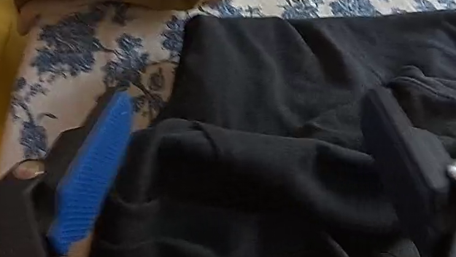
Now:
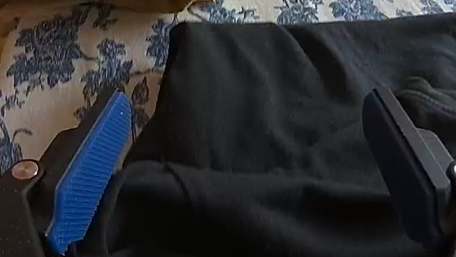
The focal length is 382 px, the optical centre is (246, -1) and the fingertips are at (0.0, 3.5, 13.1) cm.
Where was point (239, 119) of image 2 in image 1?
[248, 98]
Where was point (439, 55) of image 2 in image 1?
[431, 47]
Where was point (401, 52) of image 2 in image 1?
[395, 45]
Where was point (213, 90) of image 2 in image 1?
[225, 72]
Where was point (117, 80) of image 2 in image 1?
[135, 70]
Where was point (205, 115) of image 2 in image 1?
[218, 93]
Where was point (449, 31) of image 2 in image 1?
[442, 27]
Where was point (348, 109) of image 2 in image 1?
[346, 92]
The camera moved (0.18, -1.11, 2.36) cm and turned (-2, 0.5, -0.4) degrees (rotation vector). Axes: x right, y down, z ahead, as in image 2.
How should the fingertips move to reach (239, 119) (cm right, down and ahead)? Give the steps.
Same point in image 1: (248, 98)
Lens distortion: small
With the camera's turn undone = (248, 98) rotated by (2, -0.5, 0.4) degrees = (244, 84)
Shift in y = 84 - 119 = -35 px
Pixels from centre = 84 - (-1) = 85 px
Depth = (focal length * move down - pixels from centre * move ahead) / shift = (382 * (-1.11) - 85 * 2.36) / (-35) = (-424.02 - 200.6) / (-35) = -624.62 / (-35) = 17.8 cm
Right of the camera ≈ -0.3 cm
Down from the camera ≈ 5.8 cm
Offset = (right, down, depth) - fingertips = (-0.3, 5.8, 17.8) - (0.0, 3.5, 13.1) = (-0.3, 2.3, 4.7) cm
Between the fingers? no
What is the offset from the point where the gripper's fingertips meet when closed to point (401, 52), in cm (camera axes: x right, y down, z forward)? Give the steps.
Same point in image 1: (395, 45)
Lens distortion: noticeable, but triangulation still works here
With the camera's turn undone = (395, 45) rotated by (2, -0.5, 0.4) degrees = (390, 32)
Shift in y = 32 - 52 = -20 px
Pixels from centre = 32 - (-1) = 33 px
Depth = (focal length * move down - pixels from centre * move ahead) / shift = (382 * (-1.11) - 33 * 2.36) / (-20) = (-424.02 - 77.88) / (-20) = -501.9 / (-20) = 25.1 cm
Right of the camera ≈ 10.9 cm
Down from the camera ≈ 3.7 cm
Offset = (right, down, depth) - fingertips = (10.9, 3.7, 25.1) - (0.0, 3.5, 13.1) = (10.9, 0.2, 12.0) cm
Between the fingers? no
